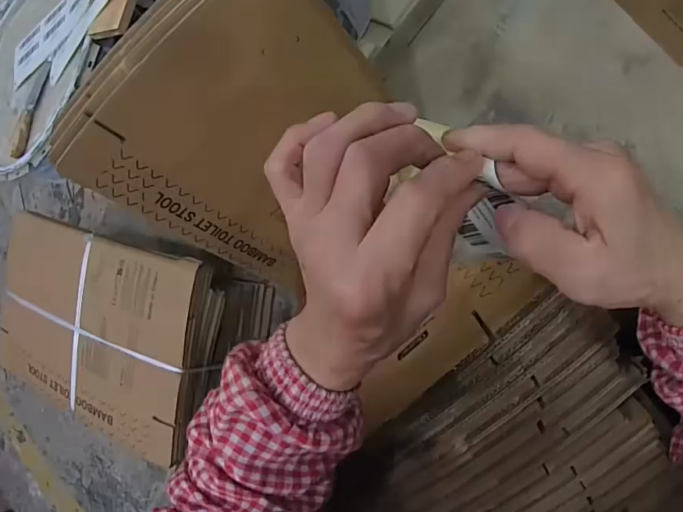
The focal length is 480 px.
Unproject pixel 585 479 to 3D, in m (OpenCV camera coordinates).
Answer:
(0.180, 0.179, 0.308)

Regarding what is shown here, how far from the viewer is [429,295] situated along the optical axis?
0.22 metres

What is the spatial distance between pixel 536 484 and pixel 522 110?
631mm

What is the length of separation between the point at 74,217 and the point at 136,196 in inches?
27.73

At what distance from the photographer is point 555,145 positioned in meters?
0.18

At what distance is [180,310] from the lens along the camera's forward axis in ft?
2.14

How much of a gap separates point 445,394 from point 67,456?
1.15 m

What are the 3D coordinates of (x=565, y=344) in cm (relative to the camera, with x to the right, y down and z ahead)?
(16.1, 6.7, 32.0)

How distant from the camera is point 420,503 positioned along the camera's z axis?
13.56 inches

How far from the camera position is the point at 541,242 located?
0.593ft

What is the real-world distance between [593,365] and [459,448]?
0.12m

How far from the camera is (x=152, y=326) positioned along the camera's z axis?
666 millimetres

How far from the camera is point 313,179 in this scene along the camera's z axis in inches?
7.99

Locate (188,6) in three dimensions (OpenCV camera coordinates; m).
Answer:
(-0.162, -0.241, 0.414)

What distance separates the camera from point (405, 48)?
2.632ft

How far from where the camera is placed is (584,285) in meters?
0.18
